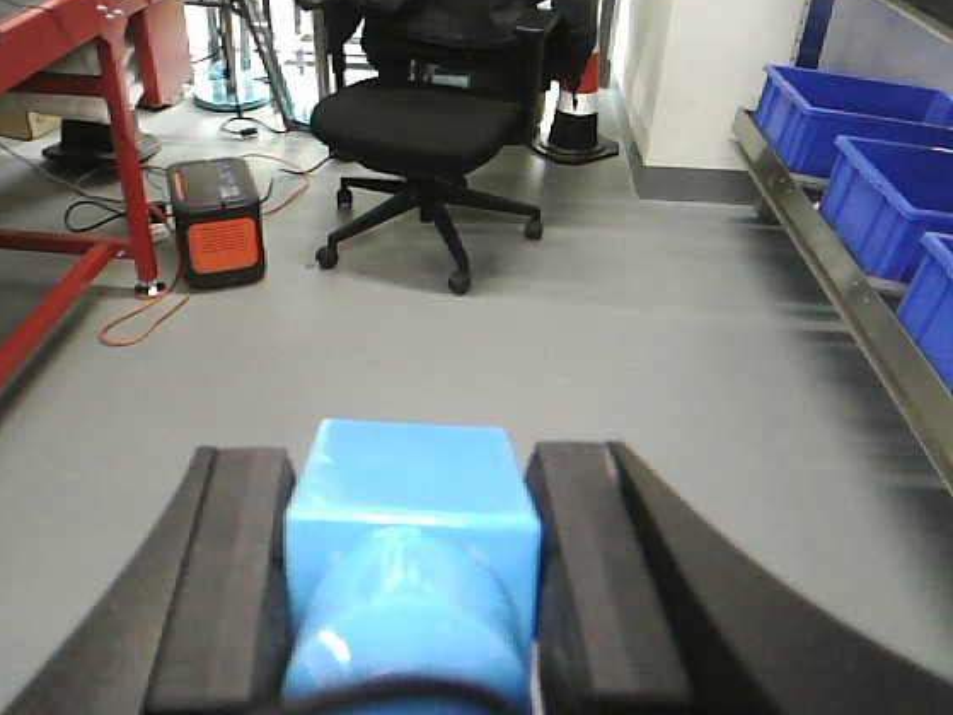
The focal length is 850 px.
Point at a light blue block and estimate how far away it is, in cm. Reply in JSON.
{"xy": [408, 552], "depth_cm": 9.4}
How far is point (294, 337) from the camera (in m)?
2.04
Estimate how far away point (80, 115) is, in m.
2.02
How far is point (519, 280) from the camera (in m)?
2.26
